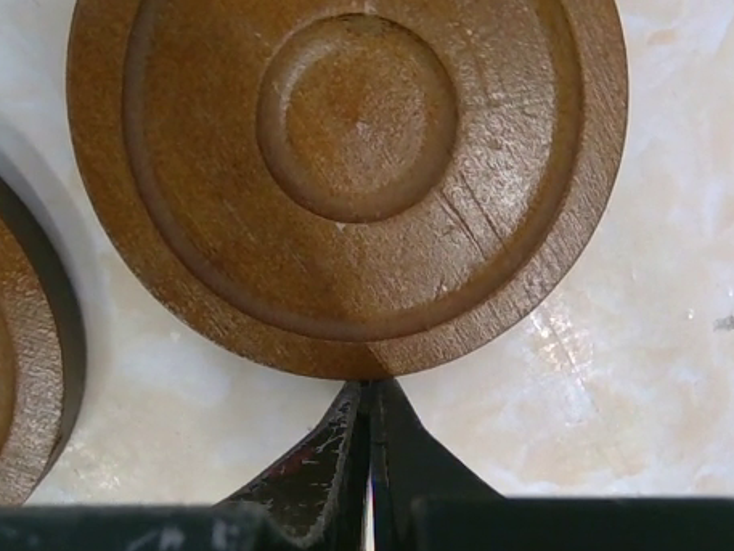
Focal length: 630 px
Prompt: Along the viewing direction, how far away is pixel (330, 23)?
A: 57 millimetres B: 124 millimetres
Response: B

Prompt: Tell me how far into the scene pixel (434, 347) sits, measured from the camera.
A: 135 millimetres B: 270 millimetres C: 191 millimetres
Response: A

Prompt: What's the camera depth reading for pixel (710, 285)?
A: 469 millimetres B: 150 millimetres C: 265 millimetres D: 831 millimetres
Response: B

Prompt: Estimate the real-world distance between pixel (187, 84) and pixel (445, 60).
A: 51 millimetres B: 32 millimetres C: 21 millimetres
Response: A

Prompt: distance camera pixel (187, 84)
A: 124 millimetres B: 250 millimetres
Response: A

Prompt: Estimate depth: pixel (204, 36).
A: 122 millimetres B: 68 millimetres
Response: A

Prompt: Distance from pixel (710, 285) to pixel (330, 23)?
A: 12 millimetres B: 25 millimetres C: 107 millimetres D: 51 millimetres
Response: C

